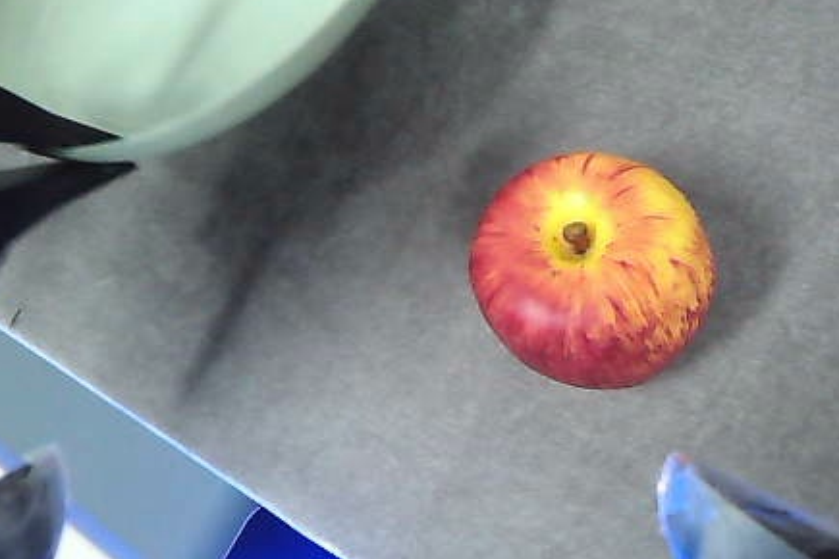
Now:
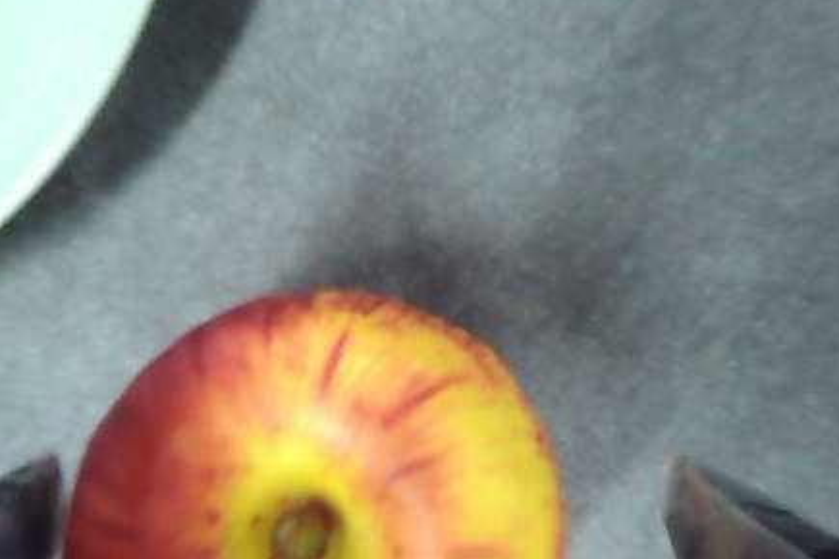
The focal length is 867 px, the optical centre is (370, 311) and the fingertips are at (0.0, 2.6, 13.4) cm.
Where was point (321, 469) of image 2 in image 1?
[583, 207]
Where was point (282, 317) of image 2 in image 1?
[564, 156]
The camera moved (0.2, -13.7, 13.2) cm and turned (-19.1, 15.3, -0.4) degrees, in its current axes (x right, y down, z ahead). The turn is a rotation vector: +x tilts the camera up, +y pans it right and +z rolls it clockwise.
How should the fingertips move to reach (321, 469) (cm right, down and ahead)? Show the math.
In image 1: (583, 207)
Lens distortion: small
Corrected for the turn = (583, 207) rotated by (19.1, -15.3, 0.4) degrees = (356, -103)
Shift in y = -103 − 469 = -572 px
Pixels from centre = -103 − 311 = -414 px
Depth = (focal length × move down − pixels from centre × move ahead) / shift = (867 × (-13.7) − (-414) × 13.2) / (-572) = (-11877.9 − (-5464.8)) / (-572) = -6413.1 / (-572) = 11.2 cm
Right of the camera = (x − centre x) × depth / focal length = (321 − 370) × 11.2 / 867 = -0.6 cm
Down from the camera = (y − centre y) × depth / focal length = (469 − 311) × 11.2 / 867 = 2.0 cm
Offset = (right, down, depth) − fingertips = (-0.6, 2.0, 11.2) − (0.0, 2.6, 13.4) = (-0.6, -0.6, -2.2) cm
Between the fingers? maybe
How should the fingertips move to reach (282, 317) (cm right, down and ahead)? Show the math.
In image 1: (564, 156)
Lens distortion: small
Corrected for the turn = (564, 156) rotated by (19.1, -15.3, 0.4) degrees = (339, -166)
Shift in y = -166 − 317 = -483 px
Pixels from centre = -166 − 311 = -477 px
Depth = (focal length × move down − pixels from centre × move ahead) / shift = (867 × (-13.7) − (-477) × 13.2) / (-483) = (-11877.9 − (-6296.4)) / (-483) = -5581.5 / (-483) = 11.6 cm
Right of the camera = (x − centre x) × depth / focal length = (282 − 370) × 11.6 / 867 = -1.2 cm
Down from the camera = (y − centre y) × depth / focal length = (317 − 311) × 11.6 / 867 = 0.1 cm
Offset = (right, down, depth) − fingertips = (-1.2, 0.1, 11.6) − (0.0, 2.6, 13.4) = (-1.2, -2.5, -1.8) cm
Between the fingers? no
